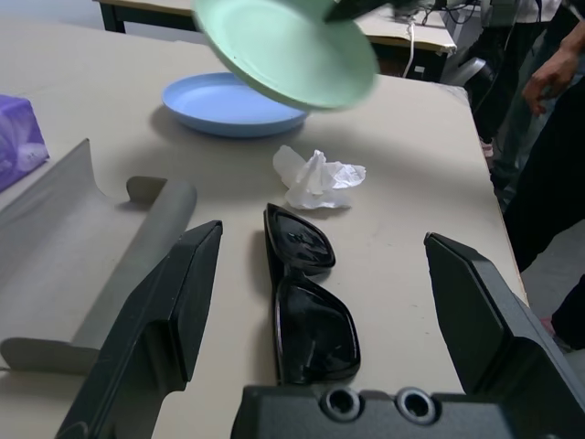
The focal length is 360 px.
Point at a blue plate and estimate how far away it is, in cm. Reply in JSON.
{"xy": [216, 104], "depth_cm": 47.6}
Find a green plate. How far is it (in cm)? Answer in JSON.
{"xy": [305, 63], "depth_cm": 37.9}
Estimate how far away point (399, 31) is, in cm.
108.4
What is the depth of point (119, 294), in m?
0.199
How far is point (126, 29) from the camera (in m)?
1.312
